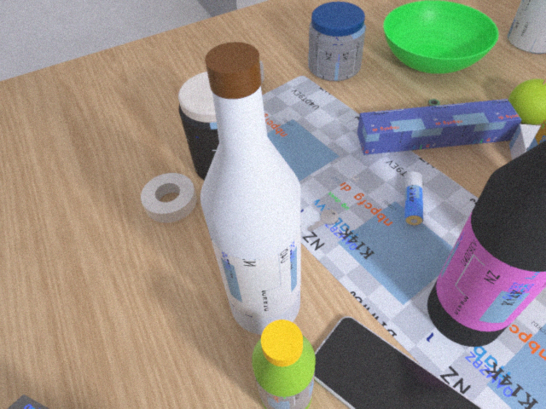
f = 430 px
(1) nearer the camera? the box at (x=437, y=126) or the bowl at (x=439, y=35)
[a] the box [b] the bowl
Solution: [a] the box
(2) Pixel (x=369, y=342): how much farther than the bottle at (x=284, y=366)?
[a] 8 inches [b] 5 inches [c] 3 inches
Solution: [b] 5 inches
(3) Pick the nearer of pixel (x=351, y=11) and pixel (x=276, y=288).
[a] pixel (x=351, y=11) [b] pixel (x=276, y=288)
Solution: [b] pixel (x=276, y=288)
